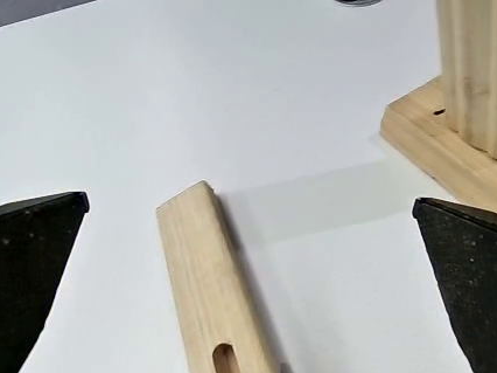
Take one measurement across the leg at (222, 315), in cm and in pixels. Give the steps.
Physical span ≈ 3.6 cm
Endpoints: (181, 331), (254, 304)
Span in the image = √((254 - 181)² + (331 - 304)²) = 78 px
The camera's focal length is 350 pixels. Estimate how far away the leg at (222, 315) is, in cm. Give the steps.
Distance = focal length × physical span / span in the image = 350 × 3.6 / 78 = 16.2 cm
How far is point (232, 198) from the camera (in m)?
0.223
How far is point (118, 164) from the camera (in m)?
0.256
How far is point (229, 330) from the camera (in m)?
0.161
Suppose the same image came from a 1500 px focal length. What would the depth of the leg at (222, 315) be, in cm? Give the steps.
Distance = focal length × physical span / span in the image = 1500 × 3.6 / 78 = 69.2 cm
